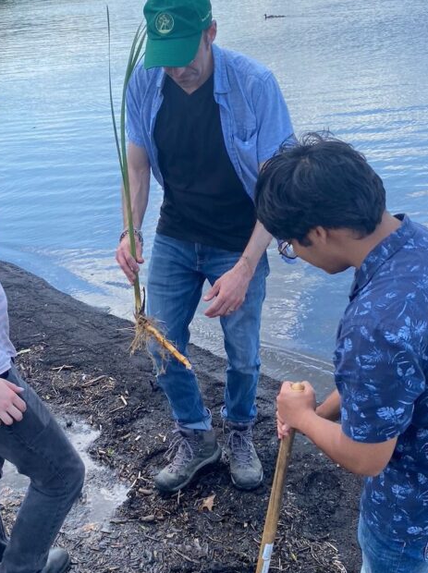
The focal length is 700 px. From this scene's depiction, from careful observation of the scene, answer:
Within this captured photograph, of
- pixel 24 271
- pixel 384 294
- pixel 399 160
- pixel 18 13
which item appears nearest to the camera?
pixel 384 294

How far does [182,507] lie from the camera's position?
12.0 ft

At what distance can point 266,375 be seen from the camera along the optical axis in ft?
18.4

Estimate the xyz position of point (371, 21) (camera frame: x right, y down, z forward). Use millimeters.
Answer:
(5089, -8599, 24143)

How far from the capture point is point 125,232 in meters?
3.61

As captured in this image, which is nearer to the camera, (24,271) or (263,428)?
(263,428)

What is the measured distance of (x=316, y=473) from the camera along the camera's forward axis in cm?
395

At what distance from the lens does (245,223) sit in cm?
351

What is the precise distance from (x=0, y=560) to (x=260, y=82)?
238cm

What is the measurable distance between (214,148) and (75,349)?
2.70 metres

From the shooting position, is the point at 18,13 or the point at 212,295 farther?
the point at 18,13

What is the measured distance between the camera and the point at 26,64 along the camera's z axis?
2259cm

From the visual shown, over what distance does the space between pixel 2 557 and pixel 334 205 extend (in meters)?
1.96

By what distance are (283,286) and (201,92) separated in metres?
3.97

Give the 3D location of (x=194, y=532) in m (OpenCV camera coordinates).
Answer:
(-0.10, 1.24, 3.46)

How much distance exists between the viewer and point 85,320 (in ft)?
20.7

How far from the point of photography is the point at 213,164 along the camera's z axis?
344 centimetres

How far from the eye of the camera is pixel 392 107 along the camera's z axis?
13.5 meters

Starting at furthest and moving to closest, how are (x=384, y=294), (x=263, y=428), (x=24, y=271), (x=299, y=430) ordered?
(x=24, y=271) > (x=263, y=428) > (x=299, y=430) > (x=384, y=294)

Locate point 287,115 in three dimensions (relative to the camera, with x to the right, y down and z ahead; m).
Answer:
(0.35, -0.80, 3.44)

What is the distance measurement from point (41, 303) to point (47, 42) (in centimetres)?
2392

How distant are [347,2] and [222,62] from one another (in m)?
30.3

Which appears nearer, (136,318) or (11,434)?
(11,434)
